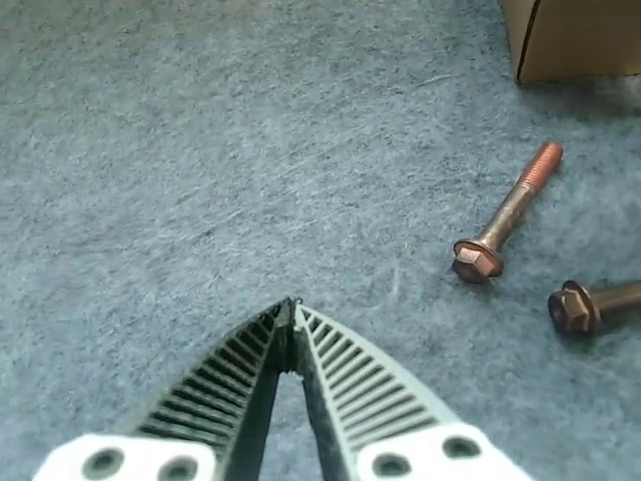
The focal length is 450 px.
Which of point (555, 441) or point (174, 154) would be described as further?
point (174, 154)

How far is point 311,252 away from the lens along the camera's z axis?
0.21 metres

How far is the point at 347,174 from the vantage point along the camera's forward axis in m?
0.22

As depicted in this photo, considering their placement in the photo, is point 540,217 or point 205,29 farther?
point 205,29

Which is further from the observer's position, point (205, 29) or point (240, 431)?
point (205, 29)

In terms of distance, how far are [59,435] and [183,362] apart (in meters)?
0.06

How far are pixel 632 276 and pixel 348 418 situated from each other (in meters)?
0.15

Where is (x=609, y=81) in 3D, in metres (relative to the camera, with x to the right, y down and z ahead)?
(0.139, -0.077, 0.217)

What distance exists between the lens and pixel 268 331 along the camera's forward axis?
0.385ft

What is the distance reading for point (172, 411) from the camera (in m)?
0.09

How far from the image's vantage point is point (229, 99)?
265mm

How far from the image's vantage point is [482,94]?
22.9 centimetres

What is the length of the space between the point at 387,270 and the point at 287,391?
65 millimetres

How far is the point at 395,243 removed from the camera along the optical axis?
201 millimetres

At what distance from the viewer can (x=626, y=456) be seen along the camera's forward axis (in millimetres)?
149

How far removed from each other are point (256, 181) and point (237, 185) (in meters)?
0.01

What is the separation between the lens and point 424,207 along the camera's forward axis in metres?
0.21

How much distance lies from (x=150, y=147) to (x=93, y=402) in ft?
0.46

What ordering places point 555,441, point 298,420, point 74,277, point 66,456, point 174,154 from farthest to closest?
point 174,154
point 74,277
point 298,420
point 555,441
point 66,456

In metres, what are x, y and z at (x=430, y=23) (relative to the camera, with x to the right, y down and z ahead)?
(0.063, -0.125, 0.261)

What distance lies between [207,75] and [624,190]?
0.23m

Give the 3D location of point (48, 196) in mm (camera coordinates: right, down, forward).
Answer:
(-156, -25, 259)

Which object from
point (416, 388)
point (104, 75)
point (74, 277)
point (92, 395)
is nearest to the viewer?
point (416, 388)
